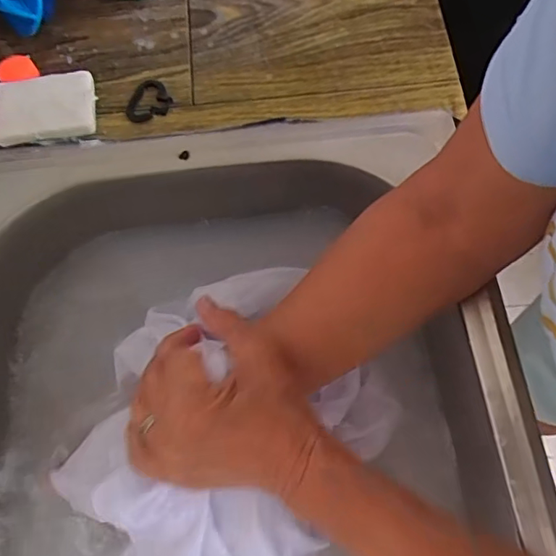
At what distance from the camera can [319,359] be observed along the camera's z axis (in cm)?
34.4

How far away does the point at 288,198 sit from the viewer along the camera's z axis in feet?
1.509

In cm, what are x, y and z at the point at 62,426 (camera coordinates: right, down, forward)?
(-16.2, 11.2, 39.6)

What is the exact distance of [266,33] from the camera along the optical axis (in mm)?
466

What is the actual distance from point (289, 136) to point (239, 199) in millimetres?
74

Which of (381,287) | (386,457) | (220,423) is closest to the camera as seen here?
(220,423)

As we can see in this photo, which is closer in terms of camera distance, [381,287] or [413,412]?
[381,287]

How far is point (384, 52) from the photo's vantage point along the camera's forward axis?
1.491 ft

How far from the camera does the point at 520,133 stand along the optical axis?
237mm

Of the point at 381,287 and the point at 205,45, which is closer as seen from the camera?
the point at 381,287

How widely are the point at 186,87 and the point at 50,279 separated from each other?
204 mm

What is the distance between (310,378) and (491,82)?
0.199 m

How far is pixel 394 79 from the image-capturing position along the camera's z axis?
0.443 metres

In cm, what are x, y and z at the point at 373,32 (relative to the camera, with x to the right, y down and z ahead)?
(8.2, -21.2, 46.3)

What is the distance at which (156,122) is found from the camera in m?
0.426

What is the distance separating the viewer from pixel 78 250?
46.9 centimetres

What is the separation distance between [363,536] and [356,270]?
0.150 metres

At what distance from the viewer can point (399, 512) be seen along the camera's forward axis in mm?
277

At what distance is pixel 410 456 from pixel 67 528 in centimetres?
25.1

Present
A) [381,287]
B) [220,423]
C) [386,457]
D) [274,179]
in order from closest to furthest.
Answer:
[220,423] → [381,287] → [386,457] → [274,179]

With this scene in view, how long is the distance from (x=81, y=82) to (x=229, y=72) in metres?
0.121

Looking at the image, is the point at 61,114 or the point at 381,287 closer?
the point at 381,287

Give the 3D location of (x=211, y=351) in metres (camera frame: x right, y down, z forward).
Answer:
(-0.039, 0.044, 0.316)
